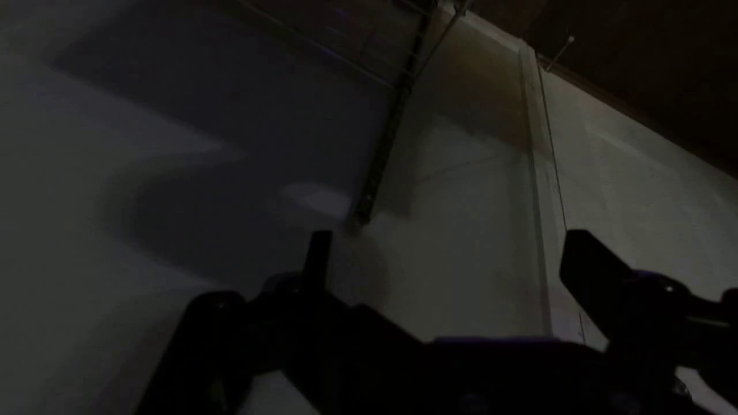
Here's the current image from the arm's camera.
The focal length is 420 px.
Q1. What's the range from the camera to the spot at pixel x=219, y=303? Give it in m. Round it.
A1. The depth is 0.11 m.

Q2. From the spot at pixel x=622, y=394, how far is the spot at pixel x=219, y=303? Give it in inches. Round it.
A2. Around 3 in.

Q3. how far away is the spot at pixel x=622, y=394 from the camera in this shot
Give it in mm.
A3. The depth is 70 mm.

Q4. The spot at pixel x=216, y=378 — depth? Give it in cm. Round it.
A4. I'd say 8 cm.

